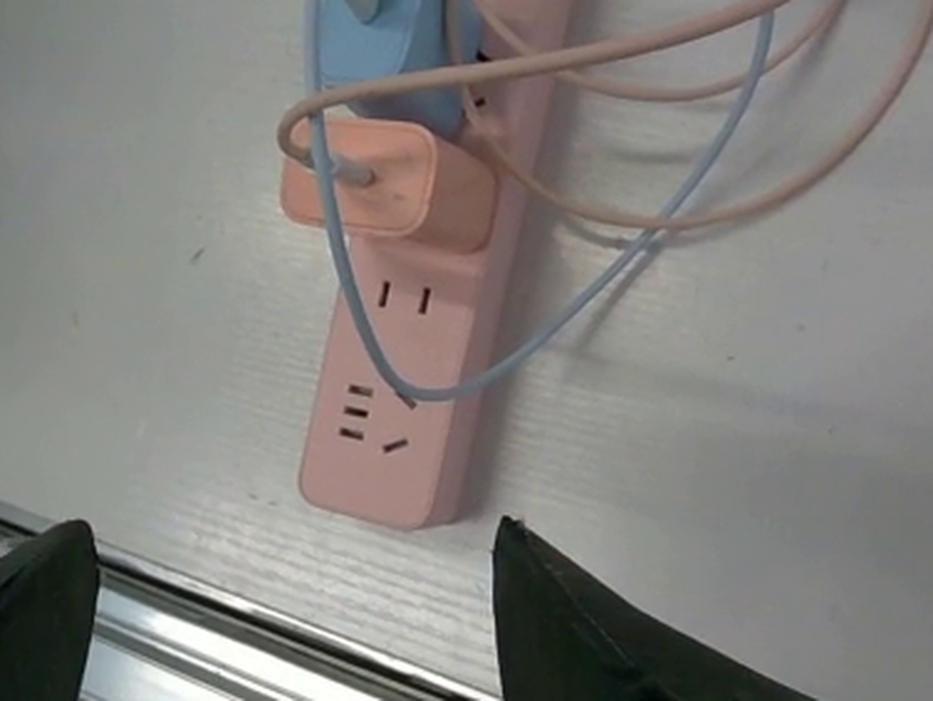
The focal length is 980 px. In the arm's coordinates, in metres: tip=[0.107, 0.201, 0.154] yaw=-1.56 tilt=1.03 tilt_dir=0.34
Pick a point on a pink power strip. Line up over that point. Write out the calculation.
Pink power strip: at (384, 454)
Where the gripper would land: (556, 528)
Gap right in the picture ~ -0.041 m
Gap up in the picture ~ 0.021 m
Picture right, in the arm's axes = (cos(yaw), sin(yaw)) = (cos(-1.56), sin(-1.56)) = (0.011, -1.000)
Picture up, in the arm's axes = (-sin(yaw), cos(yaw)) = (1.000, 0.011)
Move = gap right * picture right + gap up * picture up = -0.041 * (0.011, -1.000) + 0.021 * (1.000, 0.011) = (0.021, 0.041) m
Target = tip + move = (0.107, 0.201) + (0.021, 0.041) = (0.128, 0.242) m
Length of the move = sqrt(0.021**2 + 0.041**2) = 0.046 m
Lined up to begin with (within 0.02 m)? 0.046 >= 0.02, so no
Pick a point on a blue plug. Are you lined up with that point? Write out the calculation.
Blue plug: at (407, 38)
Where the gripper would land: (556, 528)
Gap right in the picture ~ -0.016 m
Gap up in the picture ~ 0.119 m
Picture right, in the arm's axes = (cos(yaw), sin(yaw)) = (cos(-1.56), sin(-1.56)) = (0.011, -1.000)
Picture up, in the arm's axes = (-sin(yaw), cos(yaw)) = (1.000, 0.011)
Move = gap right * picture right + gap up * picture up = -0.016 * (0.011, -1.000) + 0.119 * (1.000, 0.011) = (0.119, 0.017) m
Target = tip + move = (0.107, 0.201) + (0.119, 0.017) = (0.226, 0.218) m
Length of the move = sqrt(0.119**2 + 0.017**2) = 0.120 m
Lined up (within 0.02 m)? 0.120 >= 0.02, so no
